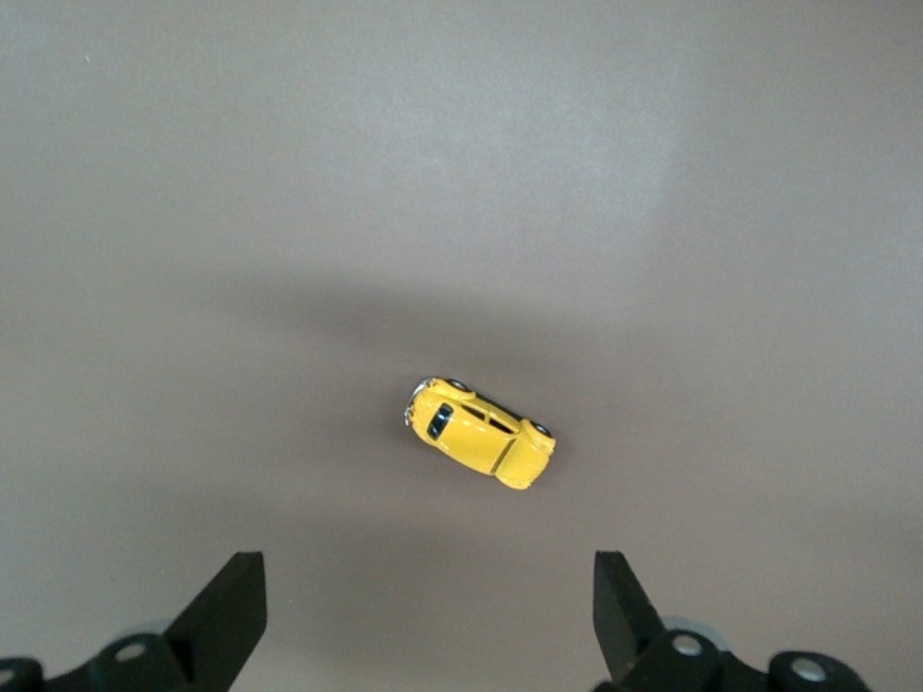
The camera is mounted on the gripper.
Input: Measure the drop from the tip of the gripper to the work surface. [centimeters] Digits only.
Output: 24.4
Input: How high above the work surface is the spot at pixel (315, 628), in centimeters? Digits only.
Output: 0.0
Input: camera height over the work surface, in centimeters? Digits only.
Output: 39.0
